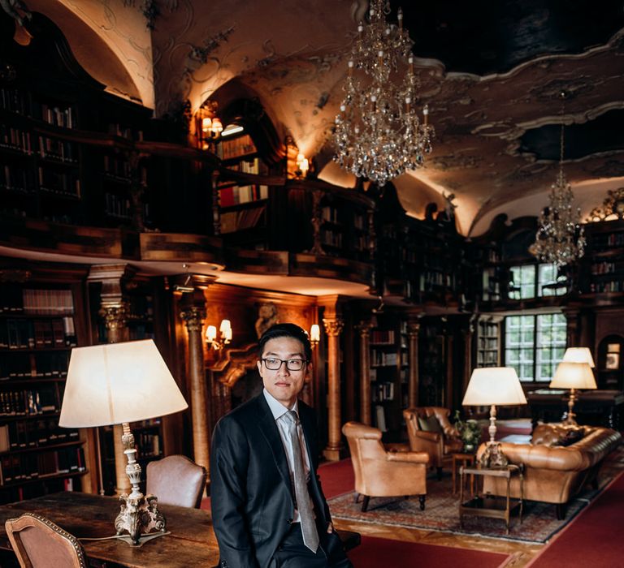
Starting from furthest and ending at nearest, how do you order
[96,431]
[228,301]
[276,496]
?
[228,301], [96,431], [276,496]

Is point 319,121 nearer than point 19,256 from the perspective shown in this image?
No

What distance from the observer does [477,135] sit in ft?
31.2

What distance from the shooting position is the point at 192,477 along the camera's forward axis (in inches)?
125

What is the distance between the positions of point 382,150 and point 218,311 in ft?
11.5

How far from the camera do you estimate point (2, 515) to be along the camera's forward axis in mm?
2979

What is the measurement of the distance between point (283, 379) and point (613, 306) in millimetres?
12101

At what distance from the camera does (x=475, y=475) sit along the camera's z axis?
6160 mm

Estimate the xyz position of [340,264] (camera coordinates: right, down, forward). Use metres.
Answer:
(0.35, -0.25, 6.80)

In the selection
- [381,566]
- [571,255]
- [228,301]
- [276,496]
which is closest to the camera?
[276,496]

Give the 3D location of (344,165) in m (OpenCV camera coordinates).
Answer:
(0.30, -1.12, 5.12)

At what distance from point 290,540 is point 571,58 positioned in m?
6.91

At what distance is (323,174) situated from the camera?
8922 mm

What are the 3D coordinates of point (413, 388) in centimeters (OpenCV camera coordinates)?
(206, 211, 1095)

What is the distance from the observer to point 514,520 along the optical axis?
5363 millimetres

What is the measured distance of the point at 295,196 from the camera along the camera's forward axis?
7.41m

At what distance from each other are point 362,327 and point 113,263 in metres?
5.15

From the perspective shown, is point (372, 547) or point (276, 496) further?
point (372, 547)

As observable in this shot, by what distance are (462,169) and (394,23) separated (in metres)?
5.94

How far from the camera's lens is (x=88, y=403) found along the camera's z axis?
7.55 ft

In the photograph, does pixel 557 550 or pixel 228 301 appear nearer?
pixel 557 550

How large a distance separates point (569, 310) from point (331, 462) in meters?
7.37

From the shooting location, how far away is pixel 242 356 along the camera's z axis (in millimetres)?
7293
